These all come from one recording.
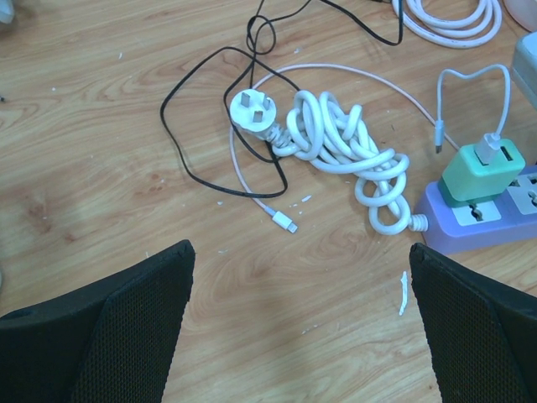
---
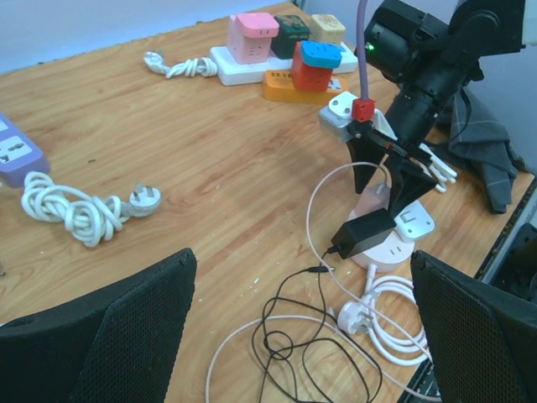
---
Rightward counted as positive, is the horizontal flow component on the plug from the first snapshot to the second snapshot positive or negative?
Negative
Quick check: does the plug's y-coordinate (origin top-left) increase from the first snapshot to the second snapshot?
Yes
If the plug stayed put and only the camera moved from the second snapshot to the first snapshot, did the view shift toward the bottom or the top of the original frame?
The bottom
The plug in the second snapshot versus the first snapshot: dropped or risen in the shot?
Dropped
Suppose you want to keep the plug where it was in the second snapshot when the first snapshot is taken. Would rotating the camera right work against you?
No
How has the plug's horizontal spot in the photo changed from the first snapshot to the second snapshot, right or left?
Left
